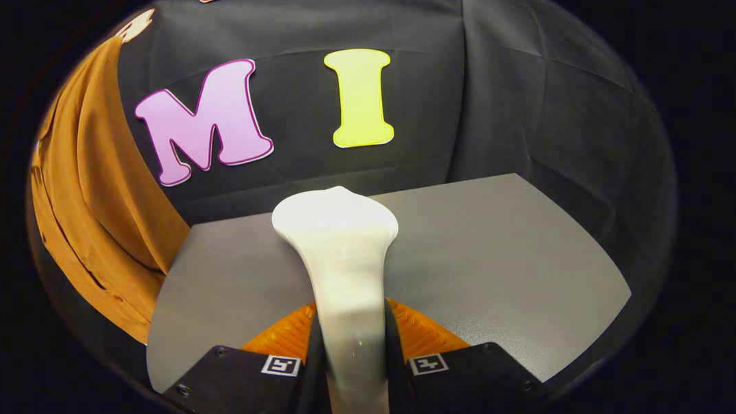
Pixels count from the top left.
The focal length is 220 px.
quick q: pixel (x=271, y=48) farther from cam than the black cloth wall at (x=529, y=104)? no
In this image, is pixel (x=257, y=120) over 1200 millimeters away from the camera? no
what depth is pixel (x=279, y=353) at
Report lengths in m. I'd estimate 0.069 meters.
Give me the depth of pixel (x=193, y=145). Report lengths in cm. 43.5 centimeters or so.
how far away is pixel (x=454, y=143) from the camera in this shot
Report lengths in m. That's 0.734 meters.
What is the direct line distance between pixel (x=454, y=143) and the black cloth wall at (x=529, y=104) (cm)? Around 33.3 centimeters, point to point.
